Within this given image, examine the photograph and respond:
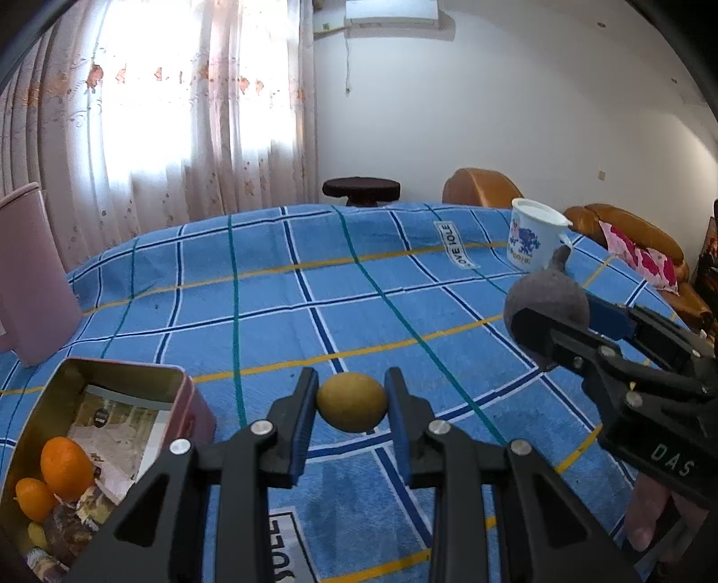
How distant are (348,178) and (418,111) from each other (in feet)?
2.913

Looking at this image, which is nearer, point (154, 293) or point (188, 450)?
point (188, 450)

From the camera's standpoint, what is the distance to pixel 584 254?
337 mm

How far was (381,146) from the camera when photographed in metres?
2.131

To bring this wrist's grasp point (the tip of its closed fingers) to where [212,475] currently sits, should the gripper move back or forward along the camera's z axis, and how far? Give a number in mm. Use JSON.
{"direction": "back", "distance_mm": 69}

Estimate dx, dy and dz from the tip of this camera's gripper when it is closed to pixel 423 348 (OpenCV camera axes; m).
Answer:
(0.062, 0.001, 0.096)

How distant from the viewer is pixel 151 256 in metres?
0.302

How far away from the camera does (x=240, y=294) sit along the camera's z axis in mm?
292

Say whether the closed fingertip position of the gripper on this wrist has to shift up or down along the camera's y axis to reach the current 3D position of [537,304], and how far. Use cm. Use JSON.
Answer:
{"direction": "up", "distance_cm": 3.6}

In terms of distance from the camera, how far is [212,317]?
0.846 feet

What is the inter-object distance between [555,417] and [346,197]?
2.203 metres

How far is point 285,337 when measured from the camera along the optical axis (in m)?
0.236

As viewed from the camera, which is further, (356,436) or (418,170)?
(418,170)

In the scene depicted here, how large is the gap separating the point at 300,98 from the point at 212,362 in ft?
7.537

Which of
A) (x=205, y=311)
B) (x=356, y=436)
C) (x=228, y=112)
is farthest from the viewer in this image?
(x=228, y=112)

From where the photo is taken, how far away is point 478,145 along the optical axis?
1.922m

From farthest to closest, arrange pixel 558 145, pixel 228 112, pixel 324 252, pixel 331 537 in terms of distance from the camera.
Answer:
pixel 558 145 > pixel 228 112 > pixel 324 252 > pixel 331 537

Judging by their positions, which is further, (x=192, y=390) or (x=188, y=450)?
(x=192, y=390)

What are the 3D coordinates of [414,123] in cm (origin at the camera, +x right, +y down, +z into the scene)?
(55.0, -158.6, 195.7)

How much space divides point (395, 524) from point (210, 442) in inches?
4.85

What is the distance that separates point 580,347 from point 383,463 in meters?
0.122

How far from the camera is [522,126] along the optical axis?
1.697 m

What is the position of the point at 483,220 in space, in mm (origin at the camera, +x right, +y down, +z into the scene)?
(229, -148, 417)

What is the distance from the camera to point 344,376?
0.109 meters

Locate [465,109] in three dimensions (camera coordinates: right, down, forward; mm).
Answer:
(989, -1706, 1764)

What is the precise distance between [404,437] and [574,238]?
52.4 centimetres

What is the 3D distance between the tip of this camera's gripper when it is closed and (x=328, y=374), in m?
0.074
